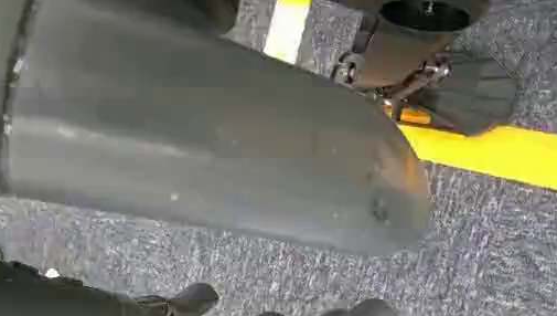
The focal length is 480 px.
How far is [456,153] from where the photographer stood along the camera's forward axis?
584 mm

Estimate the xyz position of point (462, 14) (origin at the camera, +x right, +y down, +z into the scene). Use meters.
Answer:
(0.094, -0.072, 0.251)

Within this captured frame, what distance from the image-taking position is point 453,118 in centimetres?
57.4

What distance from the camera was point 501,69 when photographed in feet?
1.858

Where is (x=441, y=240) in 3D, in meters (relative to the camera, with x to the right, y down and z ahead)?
(0.200, 0.101, 0.581)

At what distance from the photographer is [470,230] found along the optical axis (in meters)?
0.566

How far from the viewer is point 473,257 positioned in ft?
1.839

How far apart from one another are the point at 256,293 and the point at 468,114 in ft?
1.266

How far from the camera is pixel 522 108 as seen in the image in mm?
556

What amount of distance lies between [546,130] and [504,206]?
95 mm

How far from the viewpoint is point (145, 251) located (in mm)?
825

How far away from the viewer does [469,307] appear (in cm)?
55.5

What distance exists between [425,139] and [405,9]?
0.358m

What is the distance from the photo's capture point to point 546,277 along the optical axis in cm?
52.1

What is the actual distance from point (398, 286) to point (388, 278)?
0.052 feet

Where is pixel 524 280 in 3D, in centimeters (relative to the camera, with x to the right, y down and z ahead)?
(27.7, 13.8, 53.1)

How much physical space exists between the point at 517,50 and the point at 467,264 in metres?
0.256

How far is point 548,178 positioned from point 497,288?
13.6 cm
